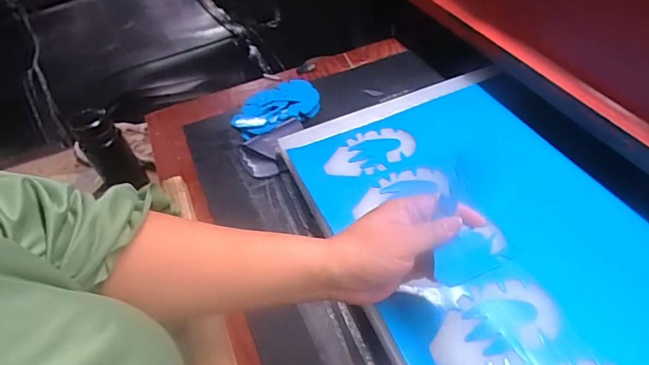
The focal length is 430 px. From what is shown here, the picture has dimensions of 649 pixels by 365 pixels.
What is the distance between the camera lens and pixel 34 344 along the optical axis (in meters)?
0.22

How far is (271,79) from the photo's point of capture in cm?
77.2

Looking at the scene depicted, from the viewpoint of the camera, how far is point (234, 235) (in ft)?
1.17

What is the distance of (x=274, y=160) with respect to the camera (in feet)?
2.00

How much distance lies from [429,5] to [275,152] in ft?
1.18

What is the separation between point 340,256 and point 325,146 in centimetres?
26.2

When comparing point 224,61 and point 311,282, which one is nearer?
point 311,282

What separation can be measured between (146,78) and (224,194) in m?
0.89

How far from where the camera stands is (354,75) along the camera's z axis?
2.476 feet

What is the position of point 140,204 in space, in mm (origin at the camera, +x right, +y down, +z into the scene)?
(-142, 17, 360)

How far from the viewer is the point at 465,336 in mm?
371

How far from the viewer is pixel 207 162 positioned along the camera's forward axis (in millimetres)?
649

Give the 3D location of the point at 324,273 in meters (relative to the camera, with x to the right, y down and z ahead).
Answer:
(0.001, 0.069, 0.331)

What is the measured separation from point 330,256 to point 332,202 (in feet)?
0.61

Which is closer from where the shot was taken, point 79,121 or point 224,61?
point 79,121

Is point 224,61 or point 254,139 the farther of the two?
point 224,61

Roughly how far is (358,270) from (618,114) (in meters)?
0.34

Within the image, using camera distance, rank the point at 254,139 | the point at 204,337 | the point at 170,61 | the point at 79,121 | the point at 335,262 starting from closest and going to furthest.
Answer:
1. the point at 335,262
2. the point at 204,337
3. the point at 254,139
4. the point at 79,121
5. the point at 170,61

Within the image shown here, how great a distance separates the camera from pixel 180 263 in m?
0.35

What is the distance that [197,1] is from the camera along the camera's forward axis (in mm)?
1451

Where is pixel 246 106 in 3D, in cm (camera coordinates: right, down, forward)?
(-12.0, -12.1, 69.9)

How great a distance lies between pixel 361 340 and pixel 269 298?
12.7cm

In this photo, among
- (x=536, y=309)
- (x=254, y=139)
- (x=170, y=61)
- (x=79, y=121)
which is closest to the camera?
(x=536, y=309)
